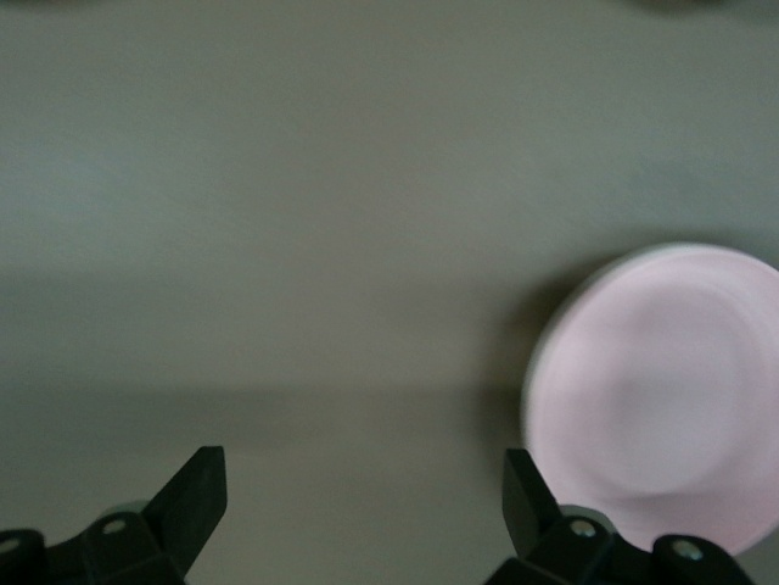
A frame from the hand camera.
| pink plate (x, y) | (656, 390) |
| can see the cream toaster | No. |
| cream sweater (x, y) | No cream sweater in view. |
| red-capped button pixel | Red-capped button not found. |
